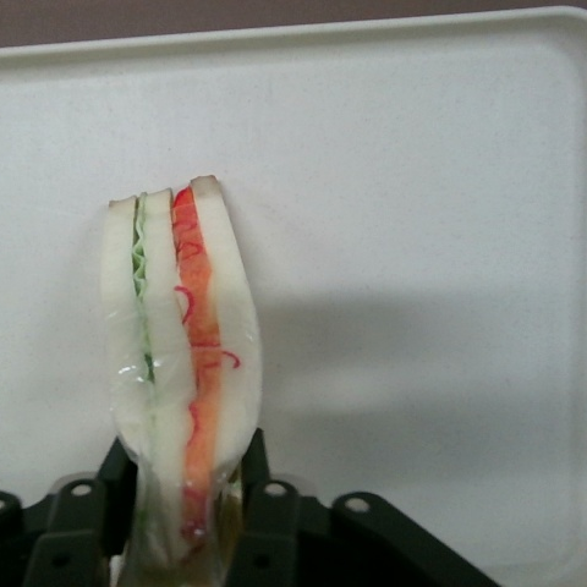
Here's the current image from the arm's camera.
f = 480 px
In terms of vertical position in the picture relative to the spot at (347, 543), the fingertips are further up.
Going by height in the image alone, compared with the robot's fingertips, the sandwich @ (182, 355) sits higher.
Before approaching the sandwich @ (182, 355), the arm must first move 0.2 cm left and 3.9 cm up.
